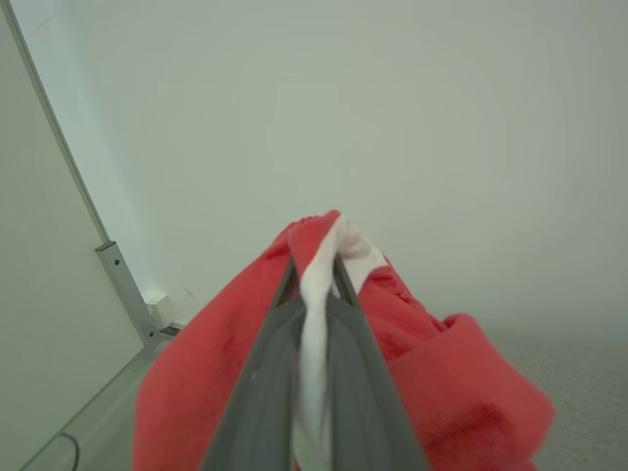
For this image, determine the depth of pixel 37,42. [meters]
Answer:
0.550 metres
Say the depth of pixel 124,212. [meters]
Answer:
0.658 metres
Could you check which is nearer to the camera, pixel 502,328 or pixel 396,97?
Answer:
pixel 396,97
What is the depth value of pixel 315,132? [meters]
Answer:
0.468 metres
